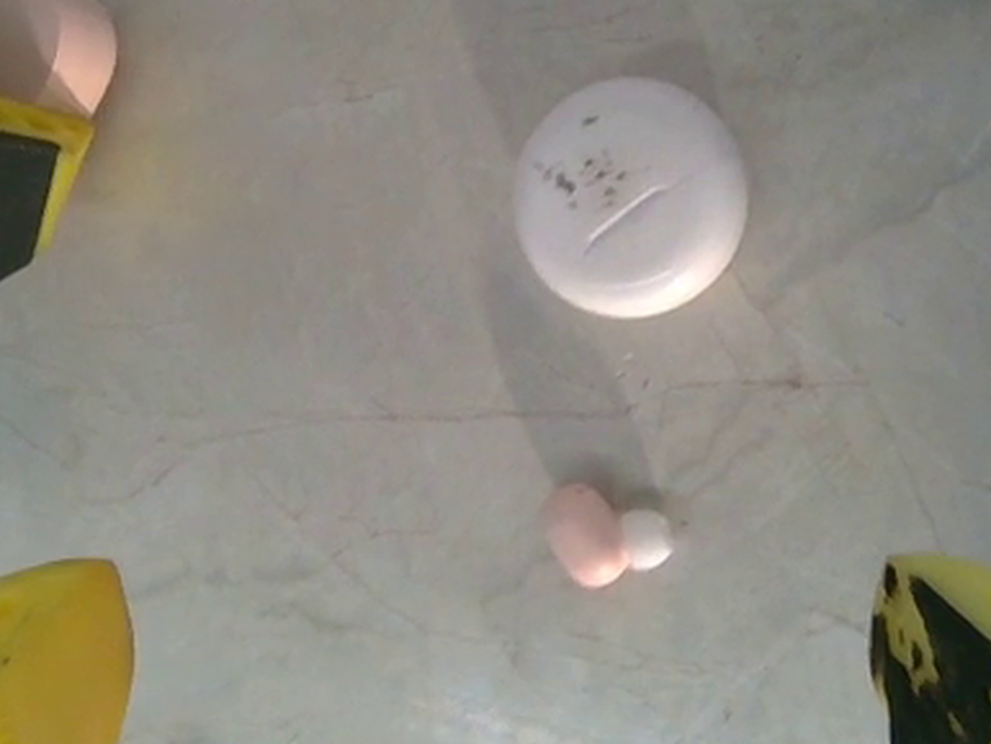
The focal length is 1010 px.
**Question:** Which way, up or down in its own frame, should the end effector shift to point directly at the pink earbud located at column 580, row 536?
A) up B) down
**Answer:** B)

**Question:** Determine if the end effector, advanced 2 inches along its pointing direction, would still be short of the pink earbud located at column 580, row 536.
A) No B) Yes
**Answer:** B)

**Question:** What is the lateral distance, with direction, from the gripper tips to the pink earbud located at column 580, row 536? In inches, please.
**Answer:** right 0.7 inches

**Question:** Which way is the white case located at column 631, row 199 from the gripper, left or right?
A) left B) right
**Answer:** B)

